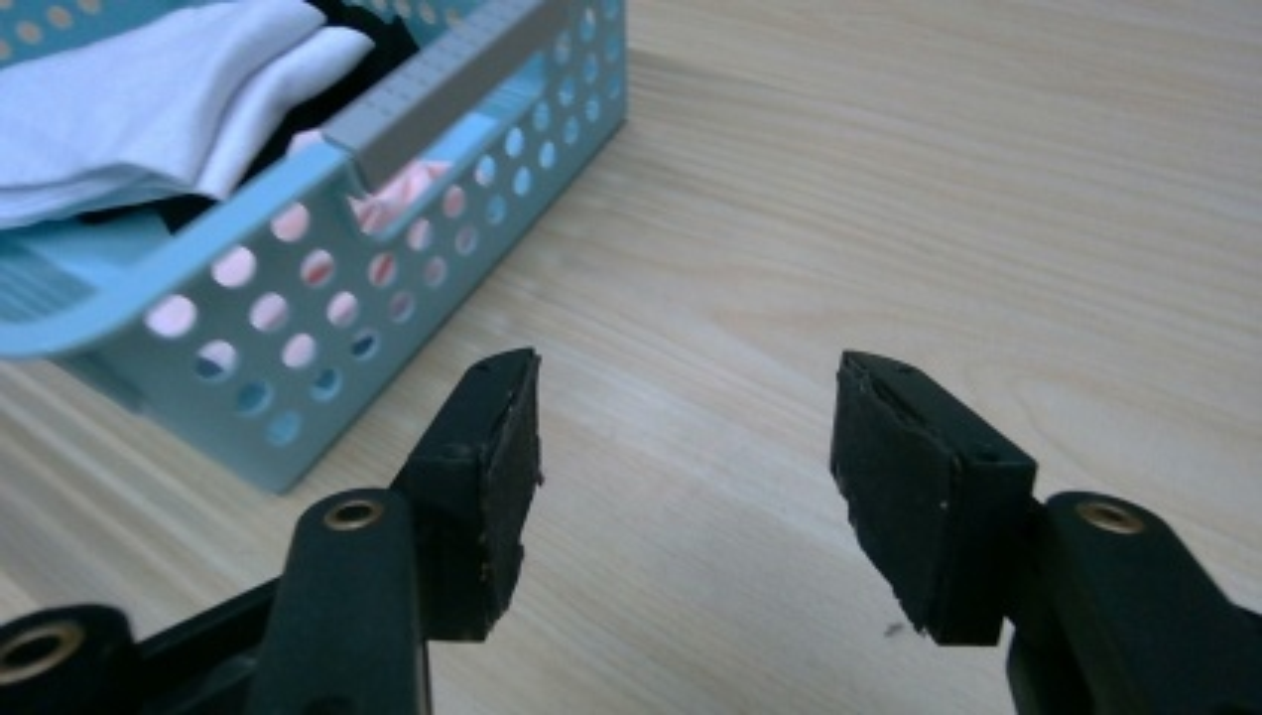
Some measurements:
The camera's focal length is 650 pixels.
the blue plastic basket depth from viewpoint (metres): 0.142
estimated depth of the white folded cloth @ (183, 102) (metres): 0.214
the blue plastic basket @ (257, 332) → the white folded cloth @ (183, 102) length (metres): 0.126
